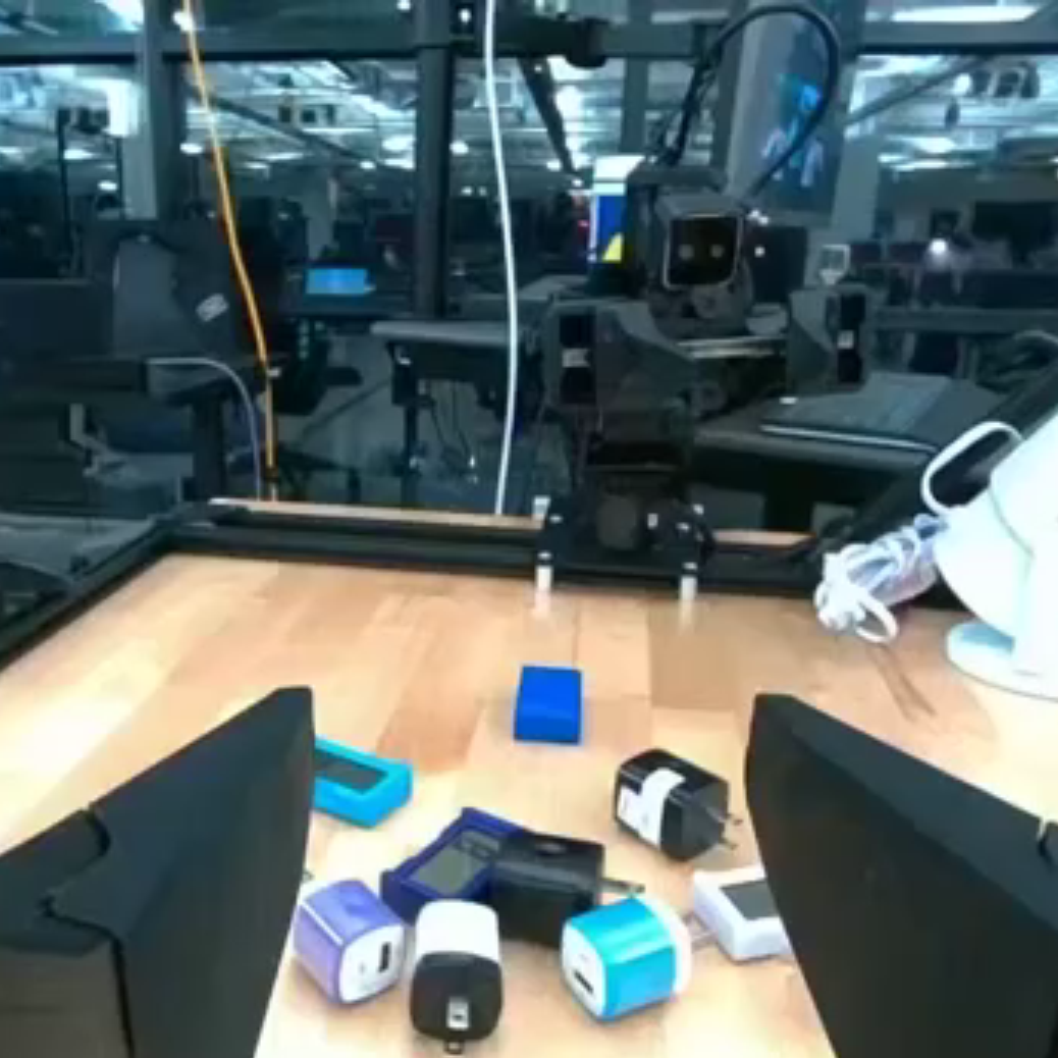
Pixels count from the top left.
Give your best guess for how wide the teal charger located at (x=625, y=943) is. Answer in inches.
1.8 in
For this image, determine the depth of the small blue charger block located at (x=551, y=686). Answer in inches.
21.5 in
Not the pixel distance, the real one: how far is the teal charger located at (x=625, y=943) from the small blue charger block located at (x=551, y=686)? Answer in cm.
22.1 cm
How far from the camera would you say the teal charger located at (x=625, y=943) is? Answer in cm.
33.4 cm
